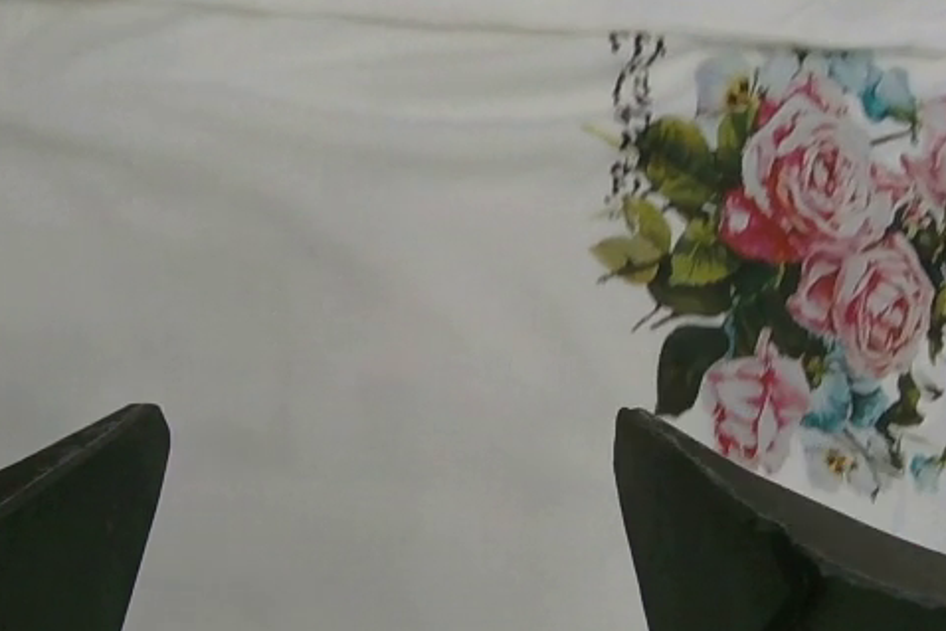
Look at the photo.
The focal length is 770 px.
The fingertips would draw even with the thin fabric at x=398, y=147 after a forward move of 13.8 cm.
